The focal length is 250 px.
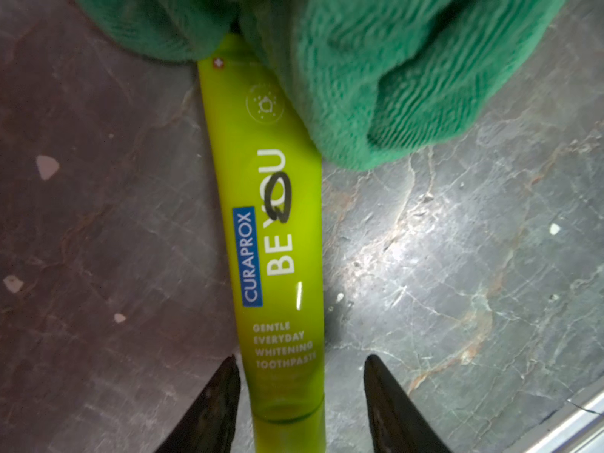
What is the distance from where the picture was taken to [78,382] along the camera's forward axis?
11.3cm

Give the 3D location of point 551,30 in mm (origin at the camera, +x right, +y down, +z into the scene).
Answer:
(102, -75, 103)

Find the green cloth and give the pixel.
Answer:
(393, 78)

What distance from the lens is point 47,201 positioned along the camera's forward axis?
101 millimetres

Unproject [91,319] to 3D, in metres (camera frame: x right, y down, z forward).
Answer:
(-0.090, 0.037, 0.109)

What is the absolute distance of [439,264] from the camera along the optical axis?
115 millimetres

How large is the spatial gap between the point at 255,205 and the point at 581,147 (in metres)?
0.14

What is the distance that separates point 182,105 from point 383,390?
11.7cm

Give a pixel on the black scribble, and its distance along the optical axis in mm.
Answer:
(281, 196), 87 mm

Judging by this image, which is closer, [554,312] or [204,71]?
[204,71]

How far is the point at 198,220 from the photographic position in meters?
0.11

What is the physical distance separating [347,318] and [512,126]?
0.10 metres

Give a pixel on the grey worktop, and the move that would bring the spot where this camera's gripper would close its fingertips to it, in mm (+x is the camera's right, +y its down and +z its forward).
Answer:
(491, 255), offset (86, -38, 20)

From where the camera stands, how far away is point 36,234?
10.3 centimetres

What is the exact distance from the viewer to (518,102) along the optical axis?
0.11 m

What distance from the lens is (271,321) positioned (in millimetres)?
90

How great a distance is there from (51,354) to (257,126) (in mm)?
128

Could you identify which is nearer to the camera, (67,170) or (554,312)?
(67,170)

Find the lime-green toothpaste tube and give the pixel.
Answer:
[275, 242]

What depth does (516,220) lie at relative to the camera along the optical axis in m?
0.11
